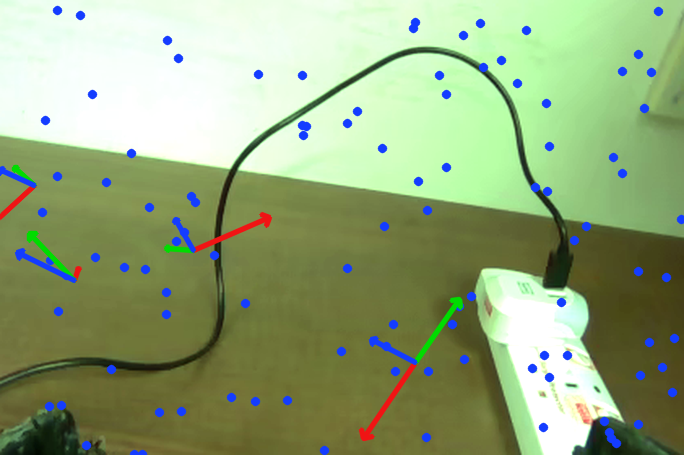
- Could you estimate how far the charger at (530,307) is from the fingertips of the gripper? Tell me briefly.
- 293 mm away.
